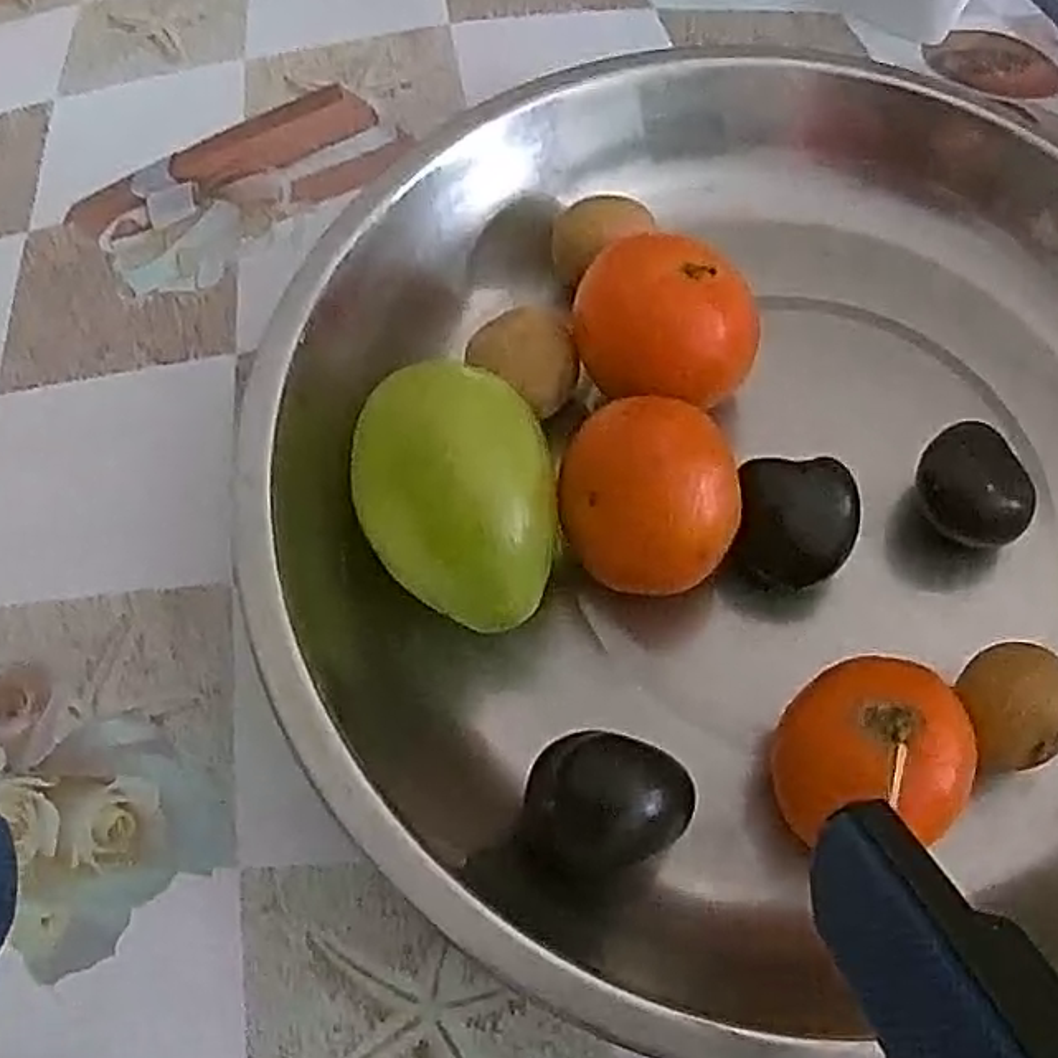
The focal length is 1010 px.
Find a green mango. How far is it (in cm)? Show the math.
Position in the image: (453, 484)
Edge pixels: (424, 361), (484, 633)
Apparent span = √((484 − 424)² + (633 − 361)²) = 279 px
True span ≈ 5.3 cm
Depth = focal length × true span / apparent span = 1010 × 5.3 / 279 = 19.2 cm
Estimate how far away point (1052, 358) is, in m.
0.21
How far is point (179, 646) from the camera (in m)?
0.21
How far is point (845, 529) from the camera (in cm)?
18.3
